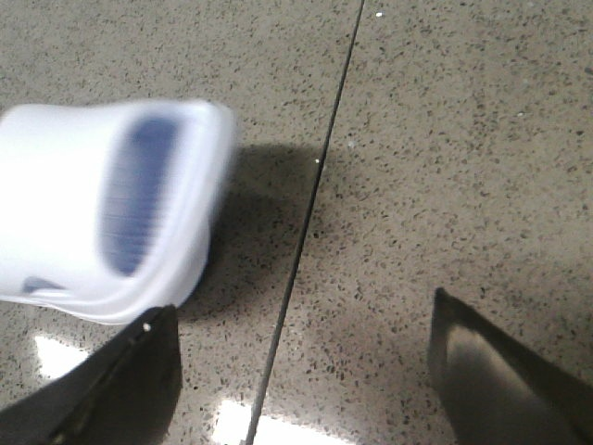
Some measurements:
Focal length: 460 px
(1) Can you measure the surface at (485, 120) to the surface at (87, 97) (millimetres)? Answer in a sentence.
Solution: Between the surface at (485, 120) and the surface at (87, 97), the distance is 287 millimetres.
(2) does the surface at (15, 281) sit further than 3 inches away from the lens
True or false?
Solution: True.
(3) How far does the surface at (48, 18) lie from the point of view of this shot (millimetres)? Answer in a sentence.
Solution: Seen from the camera, the surface at (48, 18) lies at a depth of 422 millimetres.
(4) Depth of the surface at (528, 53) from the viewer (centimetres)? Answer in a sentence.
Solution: Measured from the camera, the surface at (528, 53) is 24 centimetres away.
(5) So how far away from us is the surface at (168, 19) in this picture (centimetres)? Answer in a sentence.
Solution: The estimated depth of the surface at (168, 19) from the camera is 36 centimetres.
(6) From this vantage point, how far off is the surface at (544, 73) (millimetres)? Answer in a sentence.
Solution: From the viewpoint of this photo, the surface at (544, 73) is 229 millimetres away.
